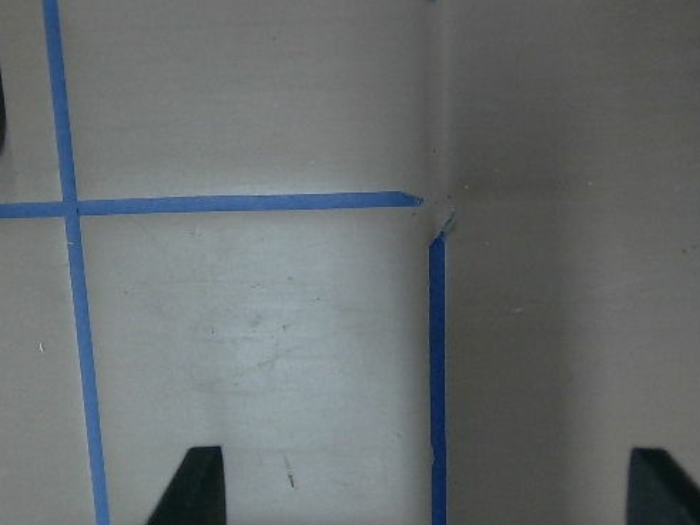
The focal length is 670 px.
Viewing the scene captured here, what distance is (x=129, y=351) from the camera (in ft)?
1.52

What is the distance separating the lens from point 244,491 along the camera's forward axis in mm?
478

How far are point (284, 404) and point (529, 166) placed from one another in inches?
8.99

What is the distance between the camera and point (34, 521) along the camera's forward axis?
495 millimetres

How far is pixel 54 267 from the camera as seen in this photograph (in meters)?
0.45

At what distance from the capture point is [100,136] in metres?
0.43

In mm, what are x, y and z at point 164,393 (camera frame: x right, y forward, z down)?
(-128, 467, 90)

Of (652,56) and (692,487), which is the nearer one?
(692,487)

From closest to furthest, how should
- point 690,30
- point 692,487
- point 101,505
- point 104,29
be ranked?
1. point 692,487
2. point 690,30
3. point 104,29
4. point 101,505

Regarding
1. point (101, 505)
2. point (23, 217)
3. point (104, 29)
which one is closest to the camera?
point (104, 29)

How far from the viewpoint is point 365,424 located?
46.1 cm

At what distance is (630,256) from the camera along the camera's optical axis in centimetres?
42.4

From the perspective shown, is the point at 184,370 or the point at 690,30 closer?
the point at 690,30

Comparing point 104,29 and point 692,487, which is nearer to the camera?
point 692,487

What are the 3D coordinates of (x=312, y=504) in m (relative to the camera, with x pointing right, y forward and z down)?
(-0.026, 0.477, 0.171)

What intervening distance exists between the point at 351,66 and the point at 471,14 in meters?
0.08

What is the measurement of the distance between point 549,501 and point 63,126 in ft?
1.35

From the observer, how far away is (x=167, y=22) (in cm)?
41.4

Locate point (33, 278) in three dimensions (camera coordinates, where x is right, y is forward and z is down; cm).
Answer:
(-21.4, 45.6, 1.1)

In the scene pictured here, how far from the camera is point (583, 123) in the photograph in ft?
1.34

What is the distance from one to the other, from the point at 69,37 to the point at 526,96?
0.948 ft

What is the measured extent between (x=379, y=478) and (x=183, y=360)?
15.9 centimetres

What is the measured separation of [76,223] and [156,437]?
158mm
